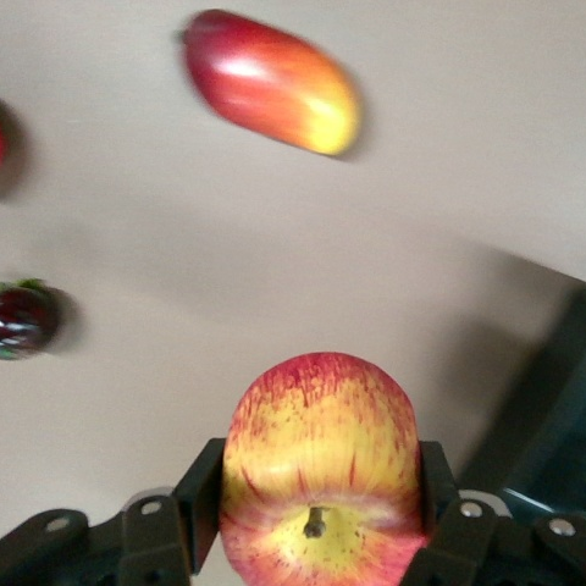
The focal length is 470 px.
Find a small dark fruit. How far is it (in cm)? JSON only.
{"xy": [14, 321], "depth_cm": 36.1}
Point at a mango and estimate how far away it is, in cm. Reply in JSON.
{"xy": [275, 82], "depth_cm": 28.2}
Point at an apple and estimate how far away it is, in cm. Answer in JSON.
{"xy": [321, 438], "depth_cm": 13.3}
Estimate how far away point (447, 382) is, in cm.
37.4
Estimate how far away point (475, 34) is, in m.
0.308
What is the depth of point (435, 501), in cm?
12.3
